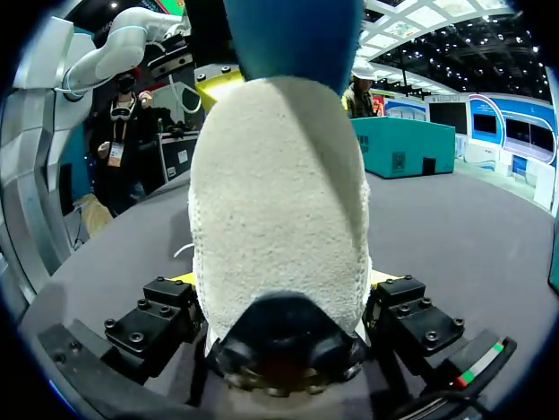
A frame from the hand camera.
Distance of the point at <391, 56> from camera < 26 ft?
A: Yes
B: No
A: Yes
Camera-to-point at <432, 205> range?
A: 0.7 ft
B: 1.6 ft
C: 0.3 ft
A: 0.7 ft
For my depth test, please say which of the point at <304, 267> and the point at <165, 158> is the farther object.
A: the point at <304, 267>
B: the point at <165, 158>
B: the point at <165, 158>
Tell me the distance from the viewpoint to the point at <400, 78>.
A: 10.8 ft
B: 16.0 ft
C: 35.5 ft
D: 23.9 ft
B: 16.0 ft
What depth would a depth sensor at the camera report for the point at <408, 65>?
A: 13.5 ft
B: 26.7 ft
C: 6.9 ft
A: 13.5 ft
What is the distance between the camera and the point at <379, 137>?
A: 5.5 ft
B: 1.2 ft
C: 2.6 ft
B: 1.2 ft
how far apart the point at <165, 158> and the point at <391, 56>
A: 13.9 ft
B: 24.4 ft
B: 24.4 ft
